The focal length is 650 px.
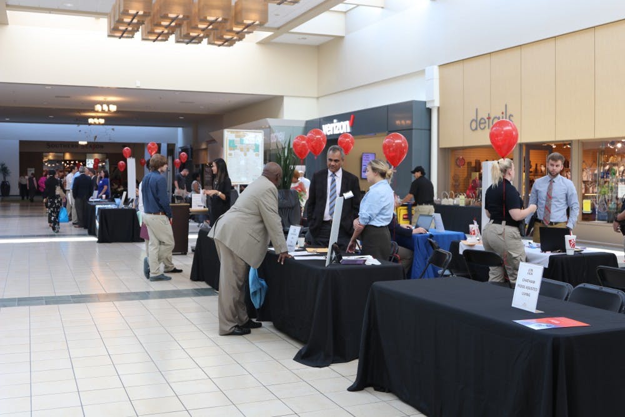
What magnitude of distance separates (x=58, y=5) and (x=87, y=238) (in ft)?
17.6

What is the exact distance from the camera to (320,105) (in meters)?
21.0

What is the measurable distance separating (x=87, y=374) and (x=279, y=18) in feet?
43.3

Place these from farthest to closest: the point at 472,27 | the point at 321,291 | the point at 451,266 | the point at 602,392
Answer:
the point at 472,27
the point at 451,266
the point at 321,291
the point at 602,392

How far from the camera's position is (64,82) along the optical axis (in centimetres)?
1841

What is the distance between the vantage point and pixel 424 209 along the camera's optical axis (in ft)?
34.6

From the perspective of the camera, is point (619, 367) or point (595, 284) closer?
point (619, 367)

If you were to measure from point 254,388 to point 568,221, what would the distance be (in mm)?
4264

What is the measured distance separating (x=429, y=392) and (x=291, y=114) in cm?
1783

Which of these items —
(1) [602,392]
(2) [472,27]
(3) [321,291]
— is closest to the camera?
(1) [602,392]

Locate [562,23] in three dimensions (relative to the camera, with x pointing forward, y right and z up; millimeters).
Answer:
(11672, 4526, 3345)

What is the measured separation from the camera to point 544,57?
12.1 m

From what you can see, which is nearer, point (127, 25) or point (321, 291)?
point (321, 291)

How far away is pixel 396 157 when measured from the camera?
9.27 m

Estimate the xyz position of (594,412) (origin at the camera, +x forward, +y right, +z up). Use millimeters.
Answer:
(2664, 1162, -841)

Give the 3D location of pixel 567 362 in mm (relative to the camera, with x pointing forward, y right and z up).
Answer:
(2623, 1037, -625)

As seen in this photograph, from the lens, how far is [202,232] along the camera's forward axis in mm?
8086

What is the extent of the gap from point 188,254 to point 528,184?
22.7ft

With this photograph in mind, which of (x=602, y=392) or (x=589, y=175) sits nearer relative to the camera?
(x=602, y=392)

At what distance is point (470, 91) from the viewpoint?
1415cm

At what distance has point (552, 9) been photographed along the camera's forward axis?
11859 millimetres

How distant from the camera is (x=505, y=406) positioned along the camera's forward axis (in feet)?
9.23

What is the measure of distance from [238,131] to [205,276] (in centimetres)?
422
